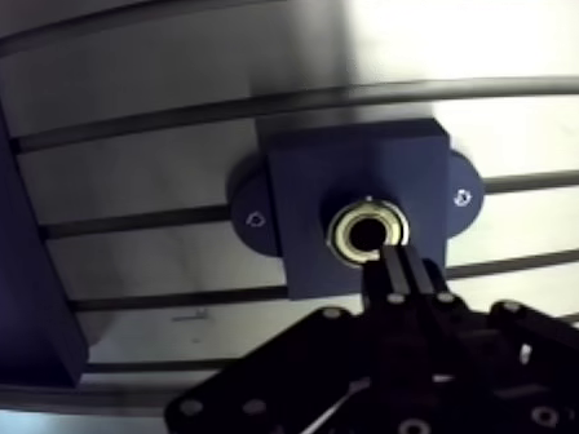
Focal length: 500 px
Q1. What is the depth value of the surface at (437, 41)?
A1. 19.7 centimeters

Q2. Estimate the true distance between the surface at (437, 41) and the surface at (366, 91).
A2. 3.9 centimeters

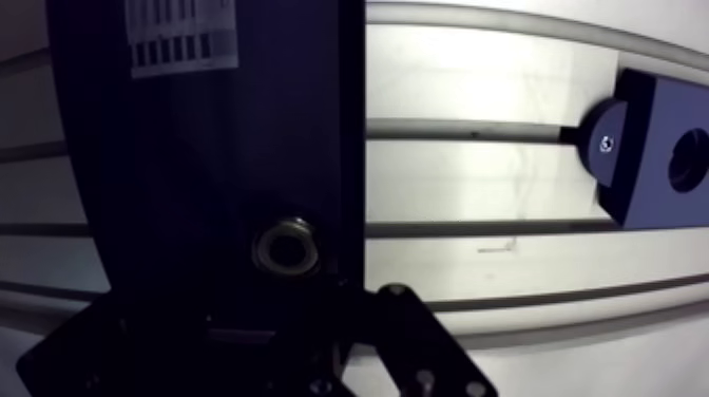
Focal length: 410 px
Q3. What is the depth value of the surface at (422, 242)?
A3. 19.7 centimeters

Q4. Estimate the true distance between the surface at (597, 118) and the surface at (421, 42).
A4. 8.9 centimeters

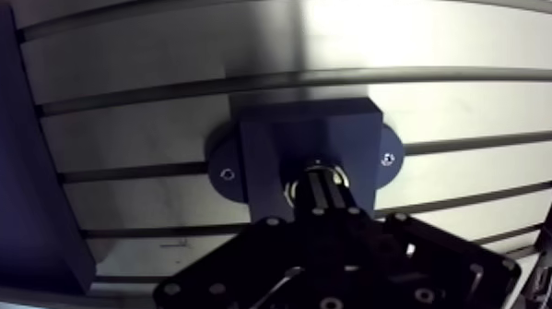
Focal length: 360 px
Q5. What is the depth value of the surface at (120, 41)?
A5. 17.1 centimeters

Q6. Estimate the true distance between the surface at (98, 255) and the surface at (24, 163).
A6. 10.3 centimeters

